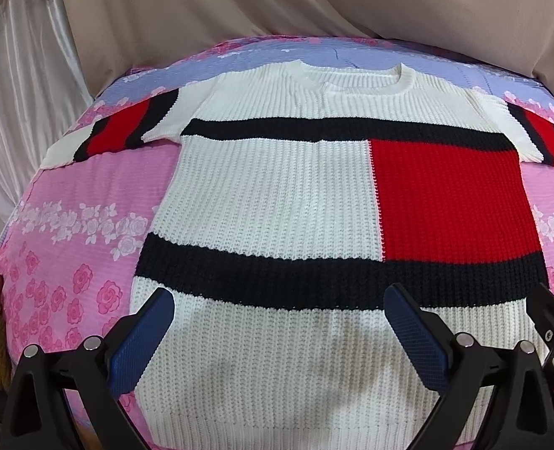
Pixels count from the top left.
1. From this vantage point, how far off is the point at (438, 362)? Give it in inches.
about 2.5 in
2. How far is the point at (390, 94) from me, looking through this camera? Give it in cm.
about 34.6 cm
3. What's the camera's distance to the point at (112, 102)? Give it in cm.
about 46.6 cm
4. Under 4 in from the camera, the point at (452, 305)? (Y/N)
N
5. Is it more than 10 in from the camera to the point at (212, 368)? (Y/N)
N
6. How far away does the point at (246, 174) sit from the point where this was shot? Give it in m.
about 0.281 m
